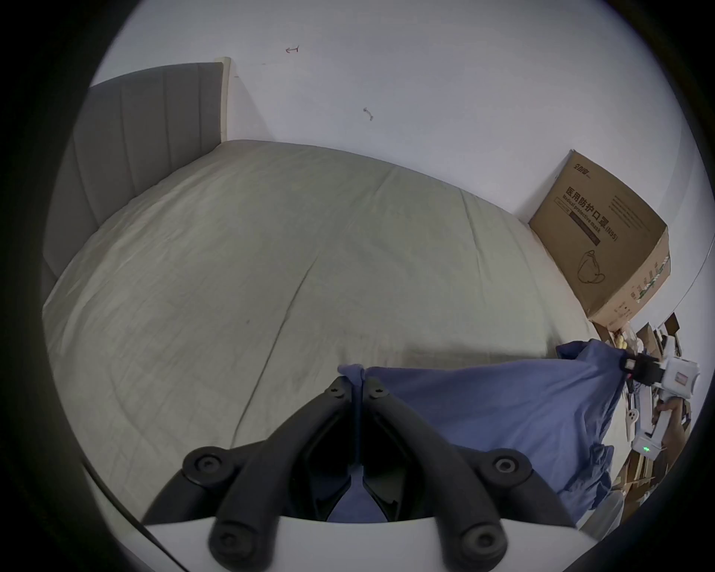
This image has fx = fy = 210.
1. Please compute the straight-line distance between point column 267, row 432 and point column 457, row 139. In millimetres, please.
About 975 mm.
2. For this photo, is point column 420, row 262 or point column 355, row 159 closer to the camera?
Point column 420, row 262.
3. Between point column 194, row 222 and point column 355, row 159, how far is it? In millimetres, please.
About 573 mm.
